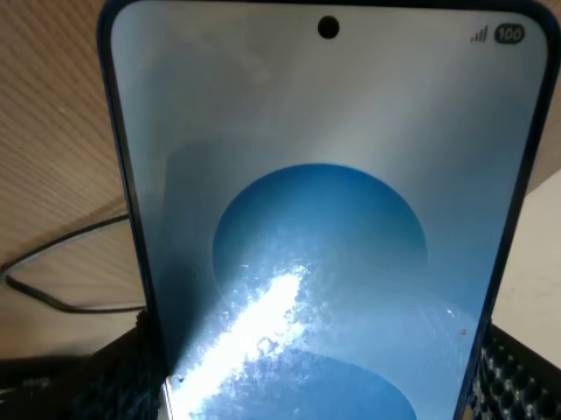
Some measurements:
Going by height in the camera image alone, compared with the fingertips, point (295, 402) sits lower.
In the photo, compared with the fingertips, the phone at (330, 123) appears higher.
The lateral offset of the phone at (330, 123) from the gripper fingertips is 0.3cm right.
